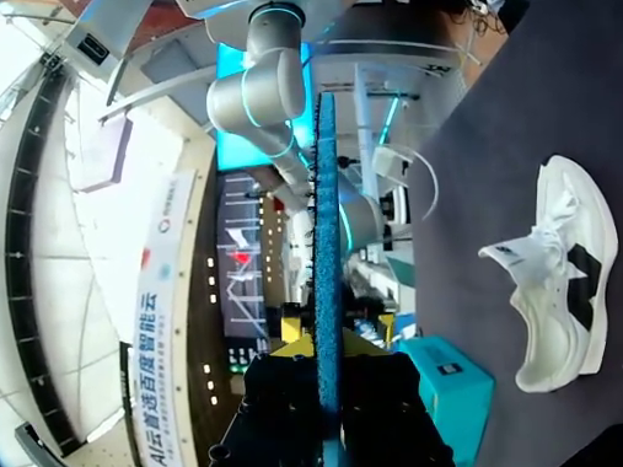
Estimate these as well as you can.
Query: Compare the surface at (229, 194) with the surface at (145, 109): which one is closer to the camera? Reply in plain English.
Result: That would be the surface at (145, 109).
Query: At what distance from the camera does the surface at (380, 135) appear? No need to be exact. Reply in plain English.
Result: Looks like 4.3 m.
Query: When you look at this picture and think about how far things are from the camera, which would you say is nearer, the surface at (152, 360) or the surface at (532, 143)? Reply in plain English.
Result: The surface at (532, 143) is closest.
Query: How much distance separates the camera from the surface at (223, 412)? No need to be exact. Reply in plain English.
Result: Roughly 5.3 m.
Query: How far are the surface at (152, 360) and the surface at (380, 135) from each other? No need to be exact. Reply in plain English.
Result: It's about 6.5 m.
